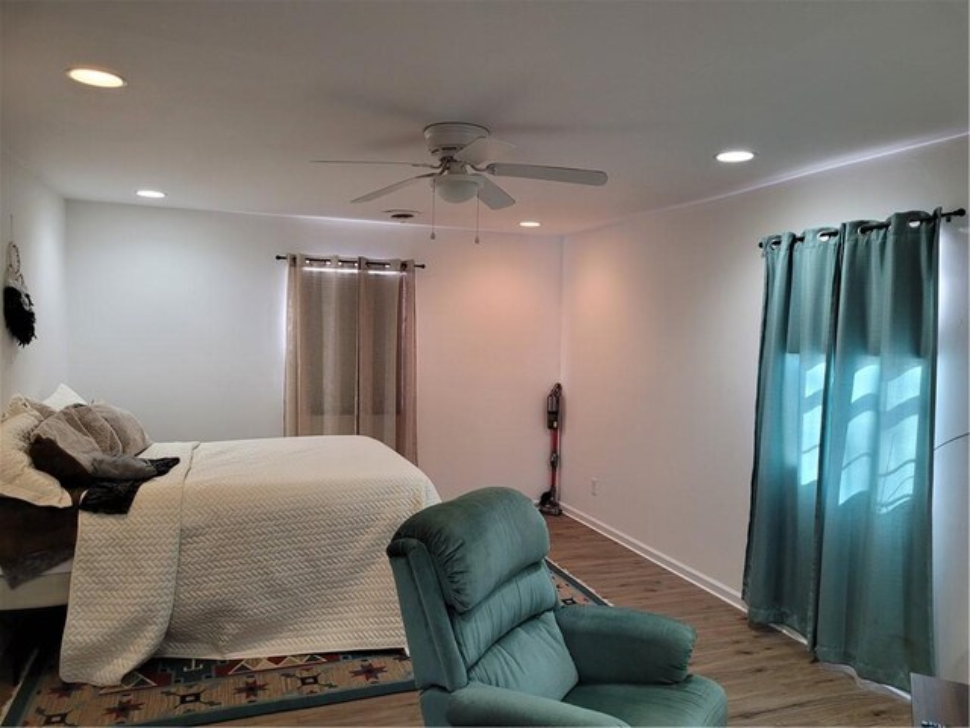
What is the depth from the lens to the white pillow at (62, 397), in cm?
395.5
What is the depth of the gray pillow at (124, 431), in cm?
378.5
